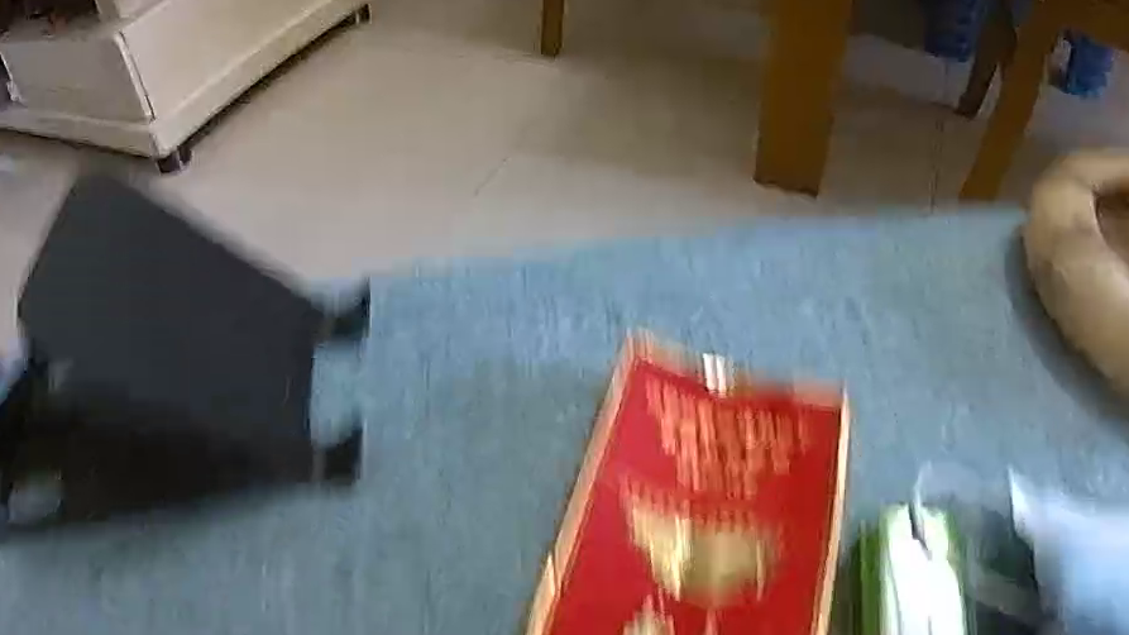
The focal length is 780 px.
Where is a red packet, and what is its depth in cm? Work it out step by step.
Location: (680, 607)
Edge pixels: (566, 513), (831, 585)
Size in the image = √((831 - 566)² + (585 - 513)²) = 275 px
True size ≈ 6.4 cm
Depth = focal length · true size / size in the image = 780 · 6.4 / 275 = 18.2 cm
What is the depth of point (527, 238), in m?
0.97
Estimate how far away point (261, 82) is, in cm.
124.1
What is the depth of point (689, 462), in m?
0.20
